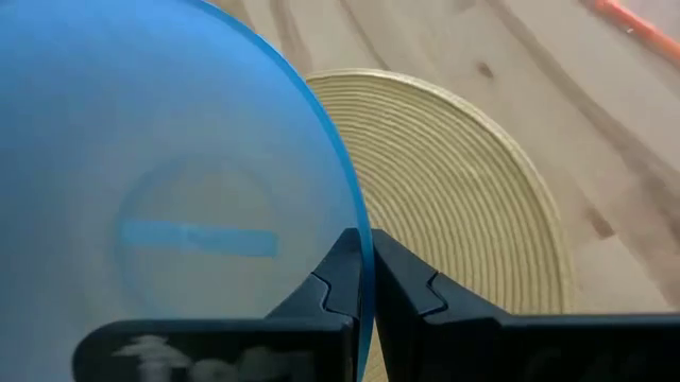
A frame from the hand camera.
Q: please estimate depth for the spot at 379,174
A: 28.1 centimetres
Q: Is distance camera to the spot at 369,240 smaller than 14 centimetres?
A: yep
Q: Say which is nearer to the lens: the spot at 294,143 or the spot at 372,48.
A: the spot at 294,143
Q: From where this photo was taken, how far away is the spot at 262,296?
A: 15.0 centimetres
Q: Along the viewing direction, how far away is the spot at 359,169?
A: 28.8 centimetres
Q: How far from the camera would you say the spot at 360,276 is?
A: 7.6 centimetres
